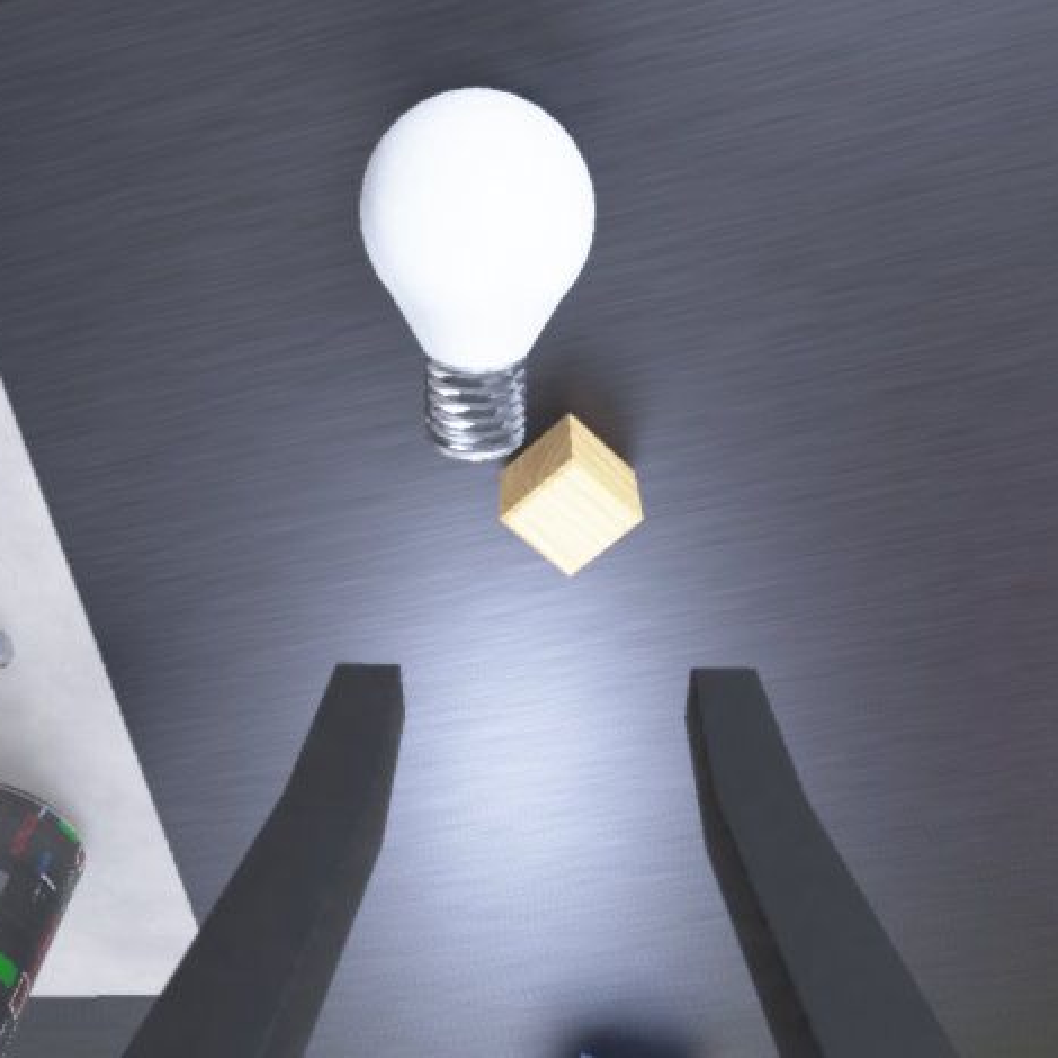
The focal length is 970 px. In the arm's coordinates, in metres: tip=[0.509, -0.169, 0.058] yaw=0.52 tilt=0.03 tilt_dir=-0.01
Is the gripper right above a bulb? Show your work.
Bulb: pixel (476, 250)
Where the gripper would land: (534, 296)
Gap right in the image ≈ -0.013 m
Gap up in the image ≈ 0.030 m
Image right, in the arm's axes = (cos(yaw), sin(yaw)) = (cos(0.52), sin(0.52)) = (0.868, 0.497)
Image up, in the arm's axes = (-sin(yaw), cos(yaw)) = (-0.497, 0.868)
Move = gap right × image right + gap up × image up = -0.013 × (0.868, 0.497) + 0.030 × (-0.497, 0.868) = (-0.026, 0.020) m
Target = tip + move = (0.509, -0.169) + (-0.026, 0.020) = (0.483, -0.149) m
Distance to move = √((-0.026)² + 0.020²) = 0.033 m
Lined up (within 0.02 m)? 0.033 ≥ 0.02, so no
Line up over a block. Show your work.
Block: pixel (568, 496)
Where the gripper would land: (534, 296)
Gap right in the image ≈ 0.009 m
Gap up in the image ≈ -0.045 m
Image right, in the arm's axes = (cos(yaw), sin(yaw)) = (cos(0.52), sin(0.52)) = (0.868, 0.497)
Image up, in the arm's axes = (-sin(yaw), cos(yaw)) = (-0.497, 0.868)
Move = gap right × image right + gap up × image up = 0.009 × (0.868, 0.497) + (-0.045) × (-0.497, 0.868) = (0.030, -0.035) m
Target = tip + move = (0.509, -0.169) + (0.030, -0.035) = (0.539, -0.204) m
Distance to move = √(0.030² + (-0.035)²) = 0.046 m
Lined up already (within 0.02 m)? 0.046 ≥ 0.02, so no
